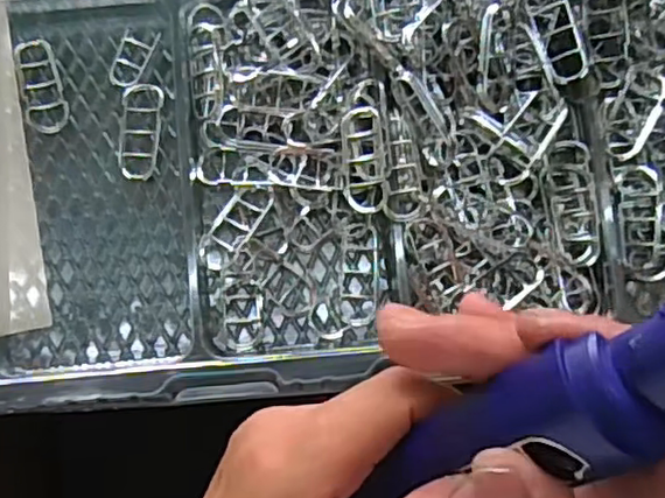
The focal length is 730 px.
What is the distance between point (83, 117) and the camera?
394mm

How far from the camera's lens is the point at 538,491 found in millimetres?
194

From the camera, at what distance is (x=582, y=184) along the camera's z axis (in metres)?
0.380

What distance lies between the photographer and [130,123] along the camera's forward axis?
393 mm

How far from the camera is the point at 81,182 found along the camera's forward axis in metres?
0.388

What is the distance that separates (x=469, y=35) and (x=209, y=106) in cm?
14.0

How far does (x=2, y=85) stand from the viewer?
39.1 cm

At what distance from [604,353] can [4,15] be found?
0.367 m

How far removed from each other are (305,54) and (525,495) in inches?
10.28

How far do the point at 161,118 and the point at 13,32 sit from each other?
0.103m

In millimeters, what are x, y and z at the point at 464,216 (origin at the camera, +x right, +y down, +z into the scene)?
(66, -17, 383)

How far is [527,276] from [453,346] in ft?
0.594

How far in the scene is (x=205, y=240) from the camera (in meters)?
0.373

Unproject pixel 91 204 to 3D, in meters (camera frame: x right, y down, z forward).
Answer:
(-0.131, -0.024, 0.386)

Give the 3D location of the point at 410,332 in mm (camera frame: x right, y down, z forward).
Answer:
(21, 23, 207)

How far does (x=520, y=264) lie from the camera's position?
376mm

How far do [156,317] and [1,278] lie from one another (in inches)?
3.33

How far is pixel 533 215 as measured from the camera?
38.7 cm
